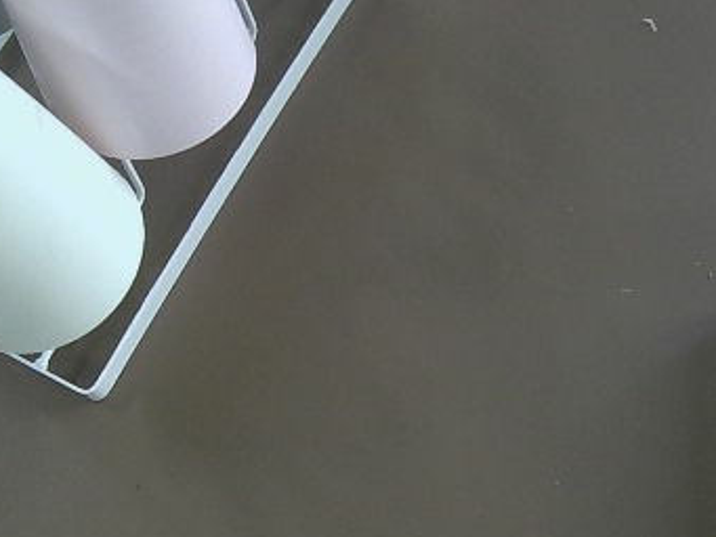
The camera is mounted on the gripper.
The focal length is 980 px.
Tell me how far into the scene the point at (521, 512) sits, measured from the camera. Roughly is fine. 15 in
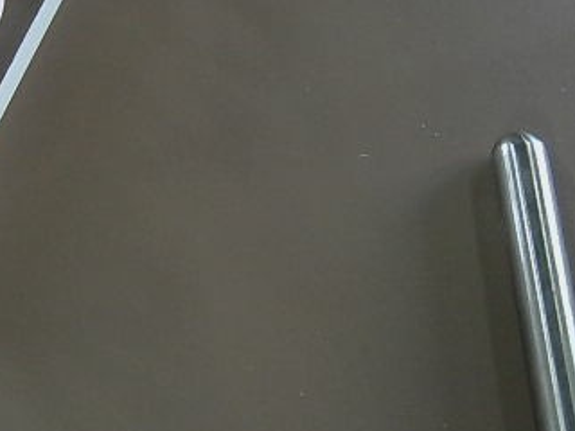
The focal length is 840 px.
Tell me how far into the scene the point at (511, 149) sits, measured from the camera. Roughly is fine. 15 in
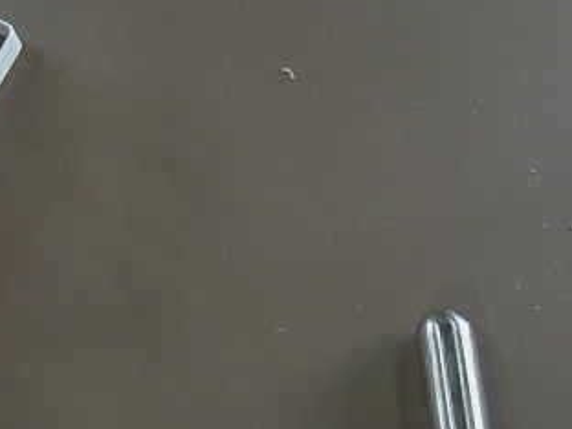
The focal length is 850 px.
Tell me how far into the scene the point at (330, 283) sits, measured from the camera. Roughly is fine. 15 in
